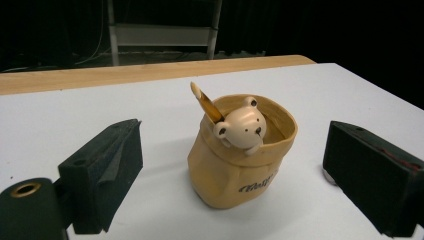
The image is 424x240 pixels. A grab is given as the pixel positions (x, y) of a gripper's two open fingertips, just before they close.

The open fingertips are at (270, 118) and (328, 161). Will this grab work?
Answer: No

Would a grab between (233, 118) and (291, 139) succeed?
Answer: No

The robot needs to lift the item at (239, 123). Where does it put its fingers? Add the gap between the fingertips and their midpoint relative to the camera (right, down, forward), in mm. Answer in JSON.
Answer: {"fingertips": [[224, 112], [288, 173]], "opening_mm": 68, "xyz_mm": [28, 13, 156]}

